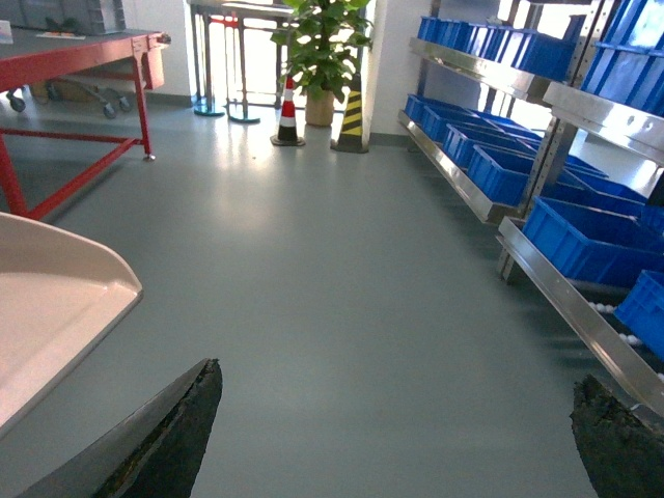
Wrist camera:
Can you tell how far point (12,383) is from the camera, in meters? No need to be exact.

I'd estimate 0.22m.

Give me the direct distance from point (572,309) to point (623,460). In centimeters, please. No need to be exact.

About 146cm apart.

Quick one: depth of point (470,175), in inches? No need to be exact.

Maybe 86in.

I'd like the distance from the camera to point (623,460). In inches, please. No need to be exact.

Approximately 3in.

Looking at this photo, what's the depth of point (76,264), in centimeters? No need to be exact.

It's about 28cm away.

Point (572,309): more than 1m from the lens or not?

yes

